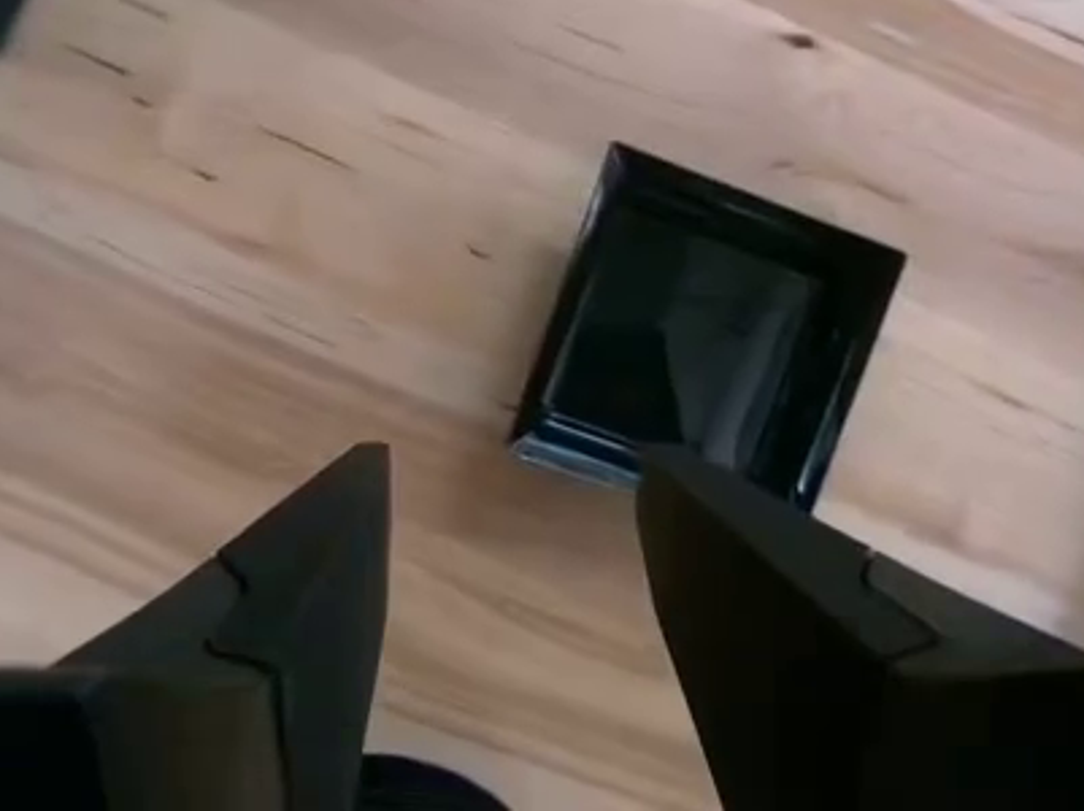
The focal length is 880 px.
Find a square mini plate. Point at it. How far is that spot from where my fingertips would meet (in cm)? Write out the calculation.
Where the fingertips would meet: pixel (526, 472), depth: about 10.9 cm
Square mini plate: pixel (725, 296), depth: about 17.4 cm
Forward = object depth - fingertip depth = 17.4 - 10.9 = 6.5 cm
Right of the fingertips: about 4.6 cm
Down from the fingertips: about -2.4 cm
Distance = sqrt(forward^2 + right^2 + down^2) = sqrt(6.5^2 + 4.6^2 + (-2.4)^2) = 8.3 cm
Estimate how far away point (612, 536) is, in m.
0.179
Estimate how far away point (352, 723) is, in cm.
8.2
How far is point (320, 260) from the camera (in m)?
0.173
